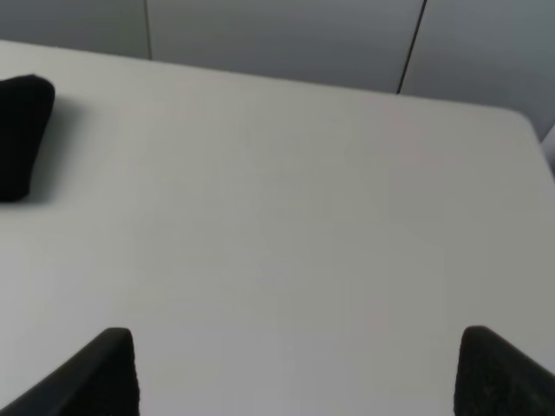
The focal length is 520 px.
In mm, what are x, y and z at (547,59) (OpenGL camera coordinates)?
(375, 210, -728)

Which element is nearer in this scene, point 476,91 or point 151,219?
point 151,219

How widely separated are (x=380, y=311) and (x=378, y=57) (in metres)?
0.444

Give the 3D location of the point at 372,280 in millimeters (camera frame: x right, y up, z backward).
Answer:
(89, -64, -483)

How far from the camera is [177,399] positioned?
38.4 cm

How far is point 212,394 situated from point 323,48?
1.793 feet

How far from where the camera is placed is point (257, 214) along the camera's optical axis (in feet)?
1.713

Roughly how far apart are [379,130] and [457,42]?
208mm

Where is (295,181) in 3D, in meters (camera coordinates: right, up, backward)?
(0.021, 0.032, -0.562)

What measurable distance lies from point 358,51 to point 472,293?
0.424 meters

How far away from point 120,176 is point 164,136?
0.250 ft

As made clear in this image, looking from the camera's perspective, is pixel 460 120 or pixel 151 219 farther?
pixel 460 120

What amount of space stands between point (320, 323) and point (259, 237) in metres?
0.105

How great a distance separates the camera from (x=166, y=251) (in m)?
0.469

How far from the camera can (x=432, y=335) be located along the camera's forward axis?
448 mm

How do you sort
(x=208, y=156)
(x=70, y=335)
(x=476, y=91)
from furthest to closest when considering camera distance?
(x=476, y=91)
(x=208, y=156)
(x=70, y=335)

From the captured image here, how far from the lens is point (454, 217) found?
549 millimetres

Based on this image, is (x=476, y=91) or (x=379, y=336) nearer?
(x=379, y=336)

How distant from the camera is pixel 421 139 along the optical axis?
0.637 meters

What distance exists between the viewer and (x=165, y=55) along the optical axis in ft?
2.610

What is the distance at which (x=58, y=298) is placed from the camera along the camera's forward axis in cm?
42.3

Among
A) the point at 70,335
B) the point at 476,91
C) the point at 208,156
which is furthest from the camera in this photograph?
the point at 476,91

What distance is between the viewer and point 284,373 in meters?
0.412
